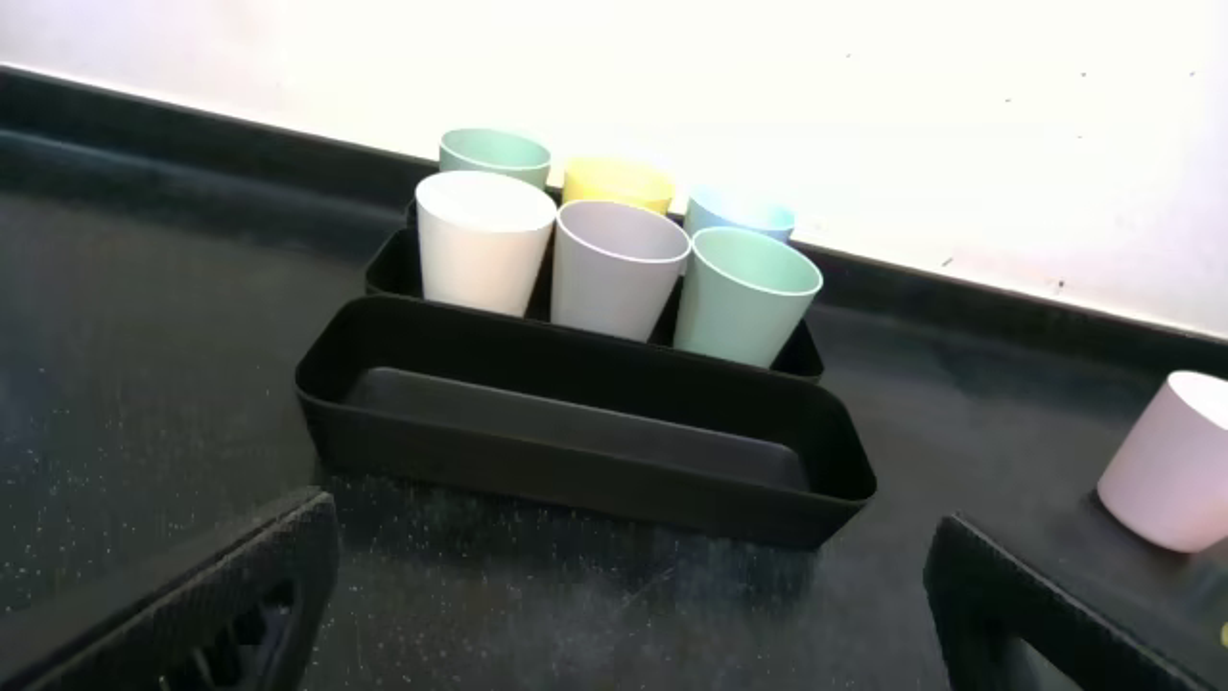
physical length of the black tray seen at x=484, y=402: 0.267 m
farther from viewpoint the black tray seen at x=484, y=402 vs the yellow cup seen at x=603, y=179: the yellow cup
